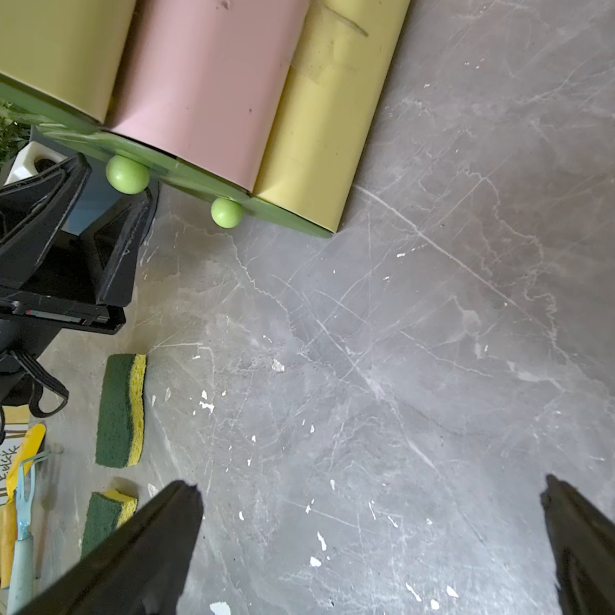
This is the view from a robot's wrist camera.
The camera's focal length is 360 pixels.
If the sponge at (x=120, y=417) and the light green top knob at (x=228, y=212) traded places in a tray, with the sponge moving to where the light green top knob is, which way in the image would the sponge move, right or left?
Answer: right
After the light green top knob and the sponge trade places, the light green top knob ends up on which side of where it started in the image, right or left?
Answer: left
If the picture were mirrored top-to-bottom, would the sponge then sit nearer the top edge than the light green top knob?
Answer: yes
If the picture were flipped upside down, would the light green top knob be below the sponge?
Answer: yes
